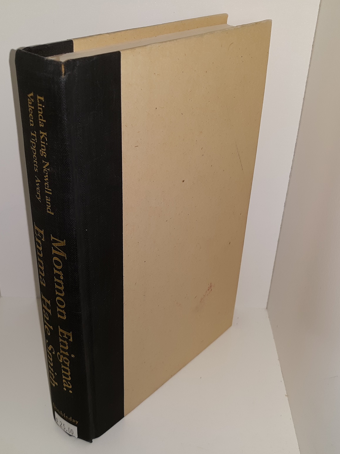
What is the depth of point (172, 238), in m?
0.30
